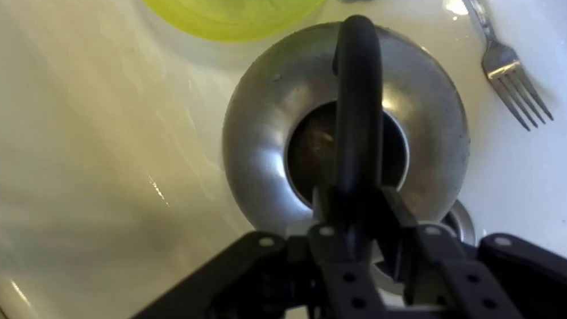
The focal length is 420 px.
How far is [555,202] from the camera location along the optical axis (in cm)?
36.1

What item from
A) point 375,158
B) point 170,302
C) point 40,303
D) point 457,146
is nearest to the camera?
point 170,302

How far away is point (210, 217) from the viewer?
0.406m

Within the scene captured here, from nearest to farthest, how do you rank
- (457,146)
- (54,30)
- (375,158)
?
1. (375,158)
2. (457,146)
3. (54,30)

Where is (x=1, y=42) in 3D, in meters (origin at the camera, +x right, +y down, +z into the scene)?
(-0.243, -0.101, 0.359)

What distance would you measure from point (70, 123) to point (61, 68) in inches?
2.29

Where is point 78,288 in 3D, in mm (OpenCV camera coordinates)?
(-149, 94, 300)

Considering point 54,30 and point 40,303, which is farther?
point 54,30

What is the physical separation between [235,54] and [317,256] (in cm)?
30.2

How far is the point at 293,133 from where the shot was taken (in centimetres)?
21.1

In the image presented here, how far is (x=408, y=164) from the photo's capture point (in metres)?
0.214

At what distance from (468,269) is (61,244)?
0.296 m

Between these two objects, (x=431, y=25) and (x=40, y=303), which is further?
(x=431, y=25)

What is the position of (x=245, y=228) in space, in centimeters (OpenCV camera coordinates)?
(-3.7, 6.7, 40.3)

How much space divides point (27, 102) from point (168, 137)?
0.119m

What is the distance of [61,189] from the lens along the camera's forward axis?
0.331 m

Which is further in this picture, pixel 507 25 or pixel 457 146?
pixel 507 25

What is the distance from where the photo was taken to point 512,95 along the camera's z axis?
34.9 cm

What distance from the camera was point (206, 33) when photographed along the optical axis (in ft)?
1.048

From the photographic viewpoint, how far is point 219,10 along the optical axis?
0.325 m

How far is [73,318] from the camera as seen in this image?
0.285 m

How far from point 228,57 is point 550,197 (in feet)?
1.008

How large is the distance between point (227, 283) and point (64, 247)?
0.851 ft
